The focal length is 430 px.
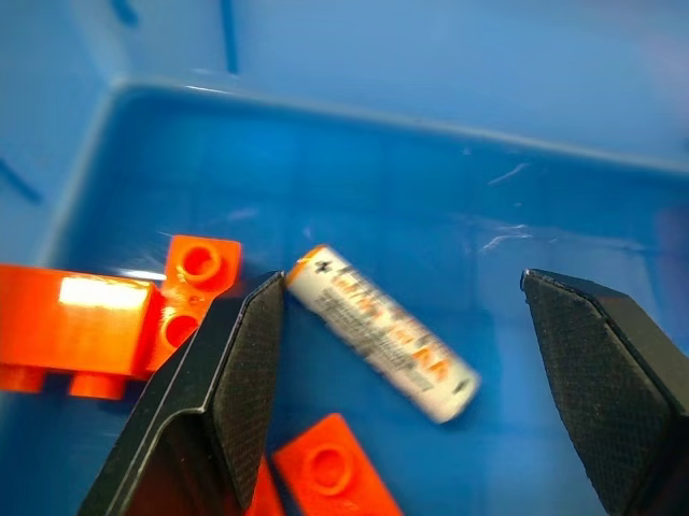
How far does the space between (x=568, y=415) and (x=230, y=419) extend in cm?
6.2

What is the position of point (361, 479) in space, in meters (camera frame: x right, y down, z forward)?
(0.005, 0.047, 0.090)

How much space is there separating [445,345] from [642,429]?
55mm

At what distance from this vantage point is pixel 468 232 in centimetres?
13.0

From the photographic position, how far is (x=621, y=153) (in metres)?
0.147

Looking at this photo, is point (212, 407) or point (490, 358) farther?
point (490, 358)

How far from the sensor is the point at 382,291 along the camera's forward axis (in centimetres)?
11.7

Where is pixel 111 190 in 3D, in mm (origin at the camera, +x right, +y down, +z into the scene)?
(-62, -18, 115)

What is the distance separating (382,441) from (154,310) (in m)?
0.061

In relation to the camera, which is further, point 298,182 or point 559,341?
point 298,182

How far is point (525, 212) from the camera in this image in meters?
0.136

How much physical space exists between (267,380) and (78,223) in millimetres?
68

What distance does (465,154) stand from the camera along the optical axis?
141mm

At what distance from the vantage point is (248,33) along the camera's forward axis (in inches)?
4.54

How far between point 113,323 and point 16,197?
0.042 meters

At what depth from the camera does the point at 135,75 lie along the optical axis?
125 mm

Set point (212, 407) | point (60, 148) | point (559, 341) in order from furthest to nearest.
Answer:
point (60, 148) > point (559, 341) > point (212, 407)

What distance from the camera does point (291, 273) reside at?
10.9 cm

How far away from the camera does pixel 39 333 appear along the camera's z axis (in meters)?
0.083

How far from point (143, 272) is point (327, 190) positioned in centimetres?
5.6

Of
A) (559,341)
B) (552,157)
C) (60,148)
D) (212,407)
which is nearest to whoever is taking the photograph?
(212,407)

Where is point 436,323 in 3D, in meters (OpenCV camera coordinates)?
(0.027, 0.018, 0.116)

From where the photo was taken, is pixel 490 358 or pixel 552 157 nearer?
pixel 490 358
